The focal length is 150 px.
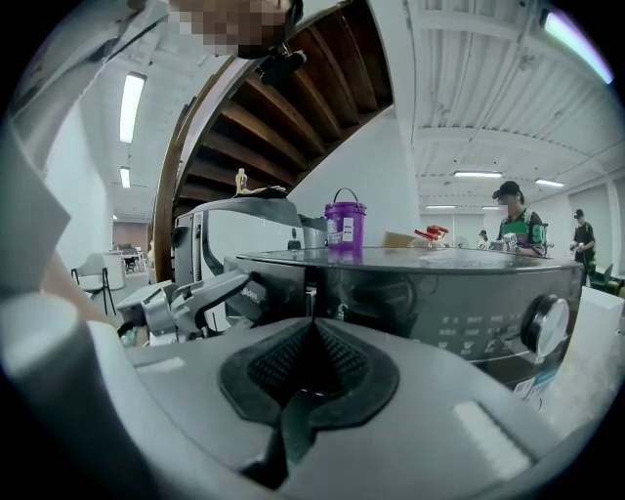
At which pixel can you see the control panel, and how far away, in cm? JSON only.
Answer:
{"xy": [439, 294], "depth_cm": 10.5}

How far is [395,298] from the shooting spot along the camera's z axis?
4.86 inches

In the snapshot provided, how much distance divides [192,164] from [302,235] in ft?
3.72

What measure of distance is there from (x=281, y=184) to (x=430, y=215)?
5645 mm

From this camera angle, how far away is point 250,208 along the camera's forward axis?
521mm

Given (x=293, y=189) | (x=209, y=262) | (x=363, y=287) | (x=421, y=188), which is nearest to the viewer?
(x=363, y=287)

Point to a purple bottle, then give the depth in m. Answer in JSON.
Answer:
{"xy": [344, 228], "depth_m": 0.517}

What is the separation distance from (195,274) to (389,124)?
7.222 feet

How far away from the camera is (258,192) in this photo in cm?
66.2

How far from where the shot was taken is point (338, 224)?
1.720ft

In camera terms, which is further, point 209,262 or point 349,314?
point 209,262

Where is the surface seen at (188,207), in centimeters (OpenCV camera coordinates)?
(-134.2, -39.7, 124.8)

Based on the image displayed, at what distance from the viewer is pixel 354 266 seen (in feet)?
0.47

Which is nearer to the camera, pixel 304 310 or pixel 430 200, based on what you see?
pixel 304 310

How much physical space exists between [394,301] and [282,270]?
115mm

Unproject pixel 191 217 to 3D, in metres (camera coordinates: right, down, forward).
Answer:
(-0.568, -0.127, 0.552)

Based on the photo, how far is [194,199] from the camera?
3.877 feet

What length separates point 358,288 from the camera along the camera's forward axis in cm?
13.9

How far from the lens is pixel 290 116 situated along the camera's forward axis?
3.290 feet
